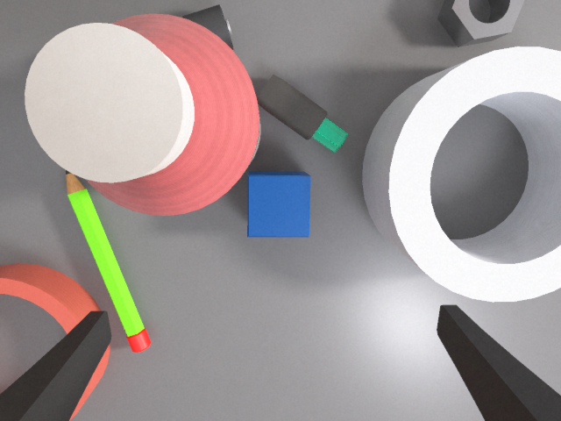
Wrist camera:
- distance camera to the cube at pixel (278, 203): 19.2 centimetres
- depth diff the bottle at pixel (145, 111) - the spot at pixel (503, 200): -15.0 centimetres
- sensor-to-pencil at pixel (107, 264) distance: 21.4 centimetres
